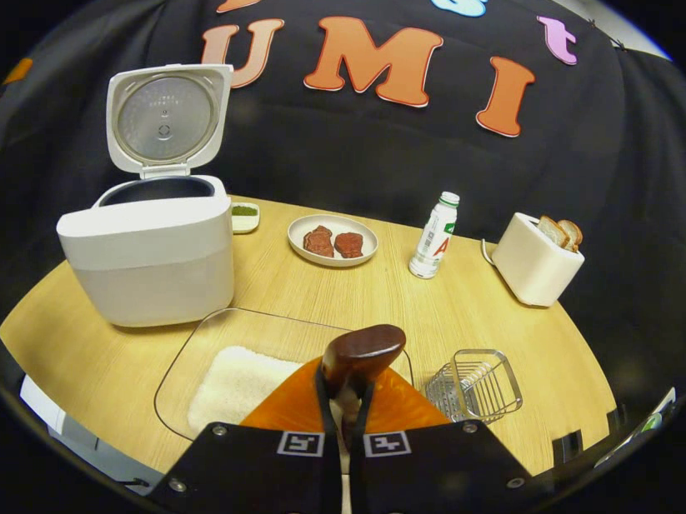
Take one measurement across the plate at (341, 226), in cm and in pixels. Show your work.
True size ≈ 21.2 cm
Edge pixels: (287, 232), (376, 249)
Size in pixels = sqrt((376 - 287)^2 + (249 - 232)^2) = 91 px
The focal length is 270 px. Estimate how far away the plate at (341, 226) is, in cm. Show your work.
Distance from the camera = focal length * true size / size in pixels = 270 * 21.2 / 91 = 62.9 cm
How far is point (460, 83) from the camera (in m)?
0.60
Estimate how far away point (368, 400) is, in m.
0.10
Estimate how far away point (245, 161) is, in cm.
82.9
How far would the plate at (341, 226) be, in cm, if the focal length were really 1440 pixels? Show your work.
Distance from the camera = focal length * true size / size in pixels = 1440 * 21.2 / 91 = 335.5 cm
